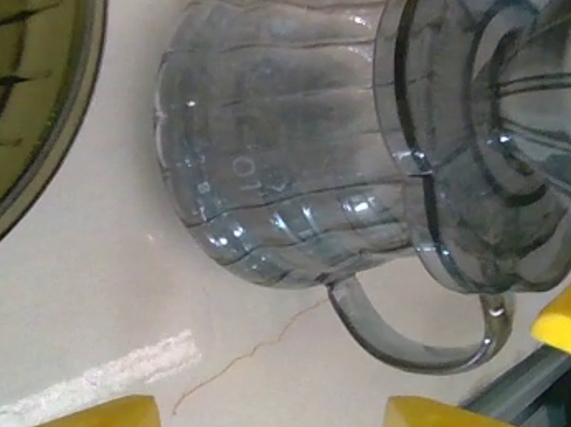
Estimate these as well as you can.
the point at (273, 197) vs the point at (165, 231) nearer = point at (273, 197)
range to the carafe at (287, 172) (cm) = 16.4
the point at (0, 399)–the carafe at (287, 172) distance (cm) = 9.9
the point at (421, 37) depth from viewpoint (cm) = 13.3
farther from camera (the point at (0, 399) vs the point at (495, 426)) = point at (0, 399)
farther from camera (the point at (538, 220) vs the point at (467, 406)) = point at (467, 406)
